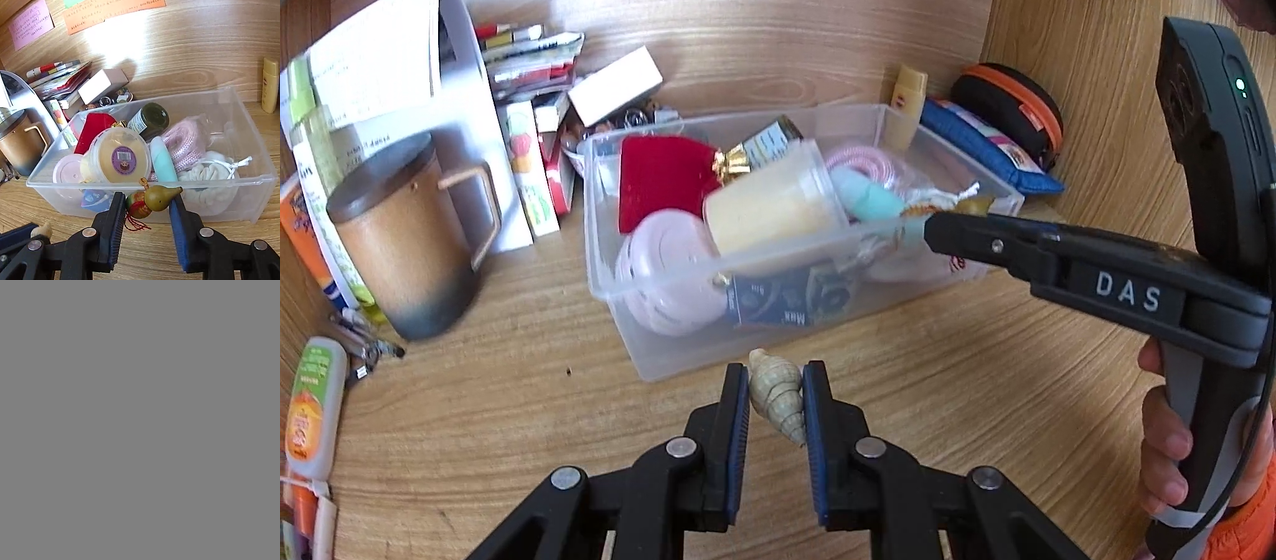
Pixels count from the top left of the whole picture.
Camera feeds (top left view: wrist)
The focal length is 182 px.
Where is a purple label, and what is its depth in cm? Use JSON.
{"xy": [119, 157], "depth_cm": 17.8}
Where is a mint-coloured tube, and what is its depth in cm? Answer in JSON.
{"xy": [163, 160], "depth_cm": 17.3}
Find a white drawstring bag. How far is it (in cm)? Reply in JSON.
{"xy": [210, 170], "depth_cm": 15.6}
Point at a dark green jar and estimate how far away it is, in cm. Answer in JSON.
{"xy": [151, 117], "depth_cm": 22.8}
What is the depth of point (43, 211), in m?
0.246
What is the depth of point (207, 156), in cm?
16.9
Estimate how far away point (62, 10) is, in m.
0.264
